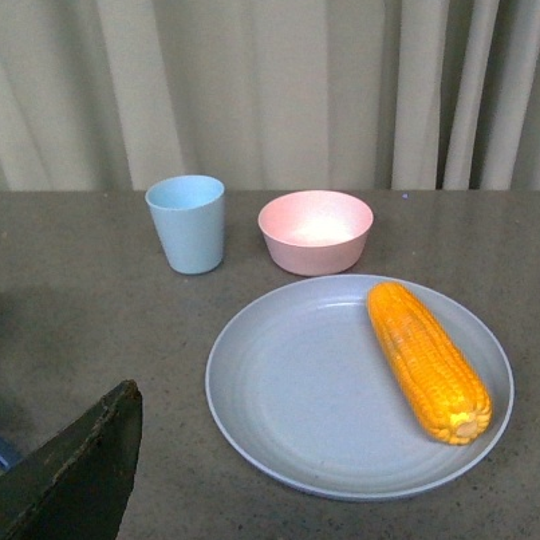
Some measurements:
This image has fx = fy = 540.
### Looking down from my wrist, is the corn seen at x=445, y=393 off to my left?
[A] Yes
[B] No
B

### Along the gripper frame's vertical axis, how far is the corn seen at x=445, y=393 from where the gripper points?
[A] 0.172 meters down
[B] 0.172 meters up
A

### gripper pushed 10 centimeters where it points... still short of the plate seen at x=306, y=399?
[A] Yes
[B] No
A

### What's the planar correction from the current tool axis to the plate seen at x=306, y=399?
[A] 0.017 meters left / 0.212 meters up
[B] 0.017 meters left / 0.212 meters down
B

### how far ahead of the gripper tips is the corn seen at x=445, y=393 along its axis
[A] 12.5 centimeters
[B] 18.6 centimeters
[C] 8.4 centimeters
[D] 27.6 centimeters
B

